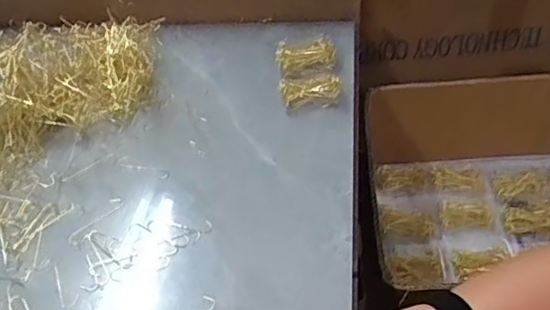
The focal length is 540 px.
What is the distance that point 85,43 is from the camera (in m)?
0.698

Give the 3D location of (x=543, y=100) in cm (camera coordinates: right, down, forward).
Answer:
(38.3, -7.7, 76.9)

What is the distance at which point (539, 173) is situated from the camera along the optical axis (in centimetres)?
80.6

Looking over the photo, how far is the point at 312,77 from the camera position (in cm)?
66.2

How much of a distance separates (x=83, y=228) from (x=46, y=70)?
0.779 feet

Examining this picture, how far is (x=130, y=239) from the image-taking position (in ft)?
1.676

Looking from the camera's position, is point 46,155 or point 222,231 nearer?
point 222,231

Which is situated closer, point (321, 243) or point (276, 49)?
point (321, 243)

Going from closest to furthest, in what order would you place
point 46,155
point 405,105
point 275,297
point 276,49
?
point 275,297, point 46,155, point 276,49, point 405,105

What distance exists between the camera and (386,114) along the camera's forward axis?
81.0 cm

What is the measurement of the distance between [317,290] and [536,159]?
1.774 ft

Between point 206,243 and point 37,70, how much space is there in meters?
0.324

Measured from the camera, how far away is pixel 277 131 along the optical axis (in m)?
0.609

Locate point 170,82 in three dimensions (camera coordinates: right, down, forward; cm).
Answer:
(-13.3, -9.3, 69.1)

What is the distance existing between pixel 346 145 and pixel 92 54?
34.9cm

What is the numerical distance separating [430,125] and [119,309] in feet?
1.802

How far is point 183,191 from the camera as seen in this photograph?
556 millimetres

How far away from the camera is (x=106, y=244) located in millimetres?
509

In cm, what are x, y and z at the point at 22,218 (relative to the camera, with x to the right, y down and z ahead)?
(-25.4, 6.4, 54.5)

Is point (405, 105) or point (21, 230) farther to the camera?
point (405, 105)

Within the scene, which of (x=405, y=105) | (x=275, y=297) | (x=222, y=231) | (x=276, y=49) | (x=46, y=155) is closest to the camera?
(x=275, y=297)

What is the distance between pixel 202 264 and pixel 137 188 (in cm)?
12.4

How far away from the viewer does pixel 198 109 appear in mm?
669
